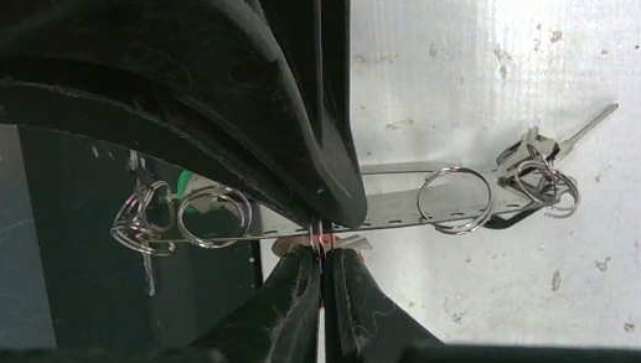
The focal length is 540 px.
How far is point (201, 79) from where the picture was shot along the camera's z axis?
86 millimetres

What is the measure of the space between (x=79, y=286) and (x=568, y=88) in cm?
29.2

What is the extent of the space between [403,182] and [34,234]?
22.1 cm

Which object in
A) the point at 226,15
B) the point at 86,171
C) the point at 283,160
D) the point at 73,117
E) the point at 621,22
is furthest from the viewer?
the point at 86,171

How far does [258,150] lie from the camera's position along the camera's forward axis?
0.109 metres

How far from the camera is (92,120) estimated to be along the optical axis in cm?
9.4

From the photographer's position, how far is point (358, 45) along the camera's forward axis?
26.7 centimetres

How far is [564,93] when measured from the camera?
25.4cm

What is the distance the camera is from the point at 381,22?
0.861 ft

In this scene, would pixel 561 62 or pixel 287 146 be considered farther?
pixel 561 62

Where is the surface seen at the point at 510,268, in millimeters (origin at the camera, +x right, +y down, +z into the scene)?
(99, 45, 276)

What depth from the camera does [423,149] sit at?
27.1 cm

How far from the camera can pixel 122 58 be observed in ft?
0.240

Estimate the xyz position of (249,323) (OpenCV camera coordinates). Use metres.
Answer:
(-0.011, 0.023, 0.088)

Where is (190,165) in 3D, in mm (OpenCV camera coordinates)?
(-28, -3, 116)

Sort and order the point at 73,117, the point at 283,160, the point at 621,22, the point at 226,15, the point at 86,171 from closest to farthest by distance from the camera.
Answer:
1. the point at 226,15
2. the point at 73,117
3. the point at 283,160
4. the point at 621,22
5. the point at 86,171

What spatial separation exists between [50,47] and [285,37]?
66 mm

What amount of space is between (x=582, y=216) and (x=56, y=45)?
0.853ft

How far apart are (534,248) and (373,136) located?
100 millimetres

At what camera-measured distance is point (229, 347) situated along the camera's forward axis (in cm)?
7.6

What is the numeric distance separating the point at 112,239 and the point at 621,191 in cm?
27.5

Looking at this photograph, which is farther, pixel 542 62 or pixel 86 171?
pixel 86 171

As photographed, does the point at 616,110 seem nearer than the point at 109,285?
Yes
